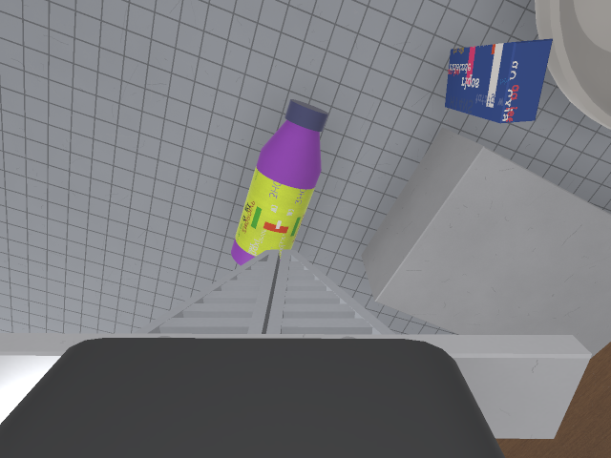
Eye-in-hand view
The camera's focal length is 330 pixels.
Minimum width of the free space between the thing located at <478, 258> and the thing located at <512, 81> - 1.6 cm
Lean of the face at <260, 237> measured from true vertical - 78°
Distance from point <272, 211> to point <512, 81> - 16.8 cm
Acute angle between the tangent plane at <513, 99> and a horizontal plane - 0°
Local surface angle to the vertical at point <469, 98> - 0°
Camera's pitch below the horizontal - 64°
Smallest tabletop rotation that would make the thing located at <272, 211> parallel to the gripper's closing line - 70°
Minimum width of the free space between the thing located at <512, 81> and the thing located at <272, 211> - 9.3 cm
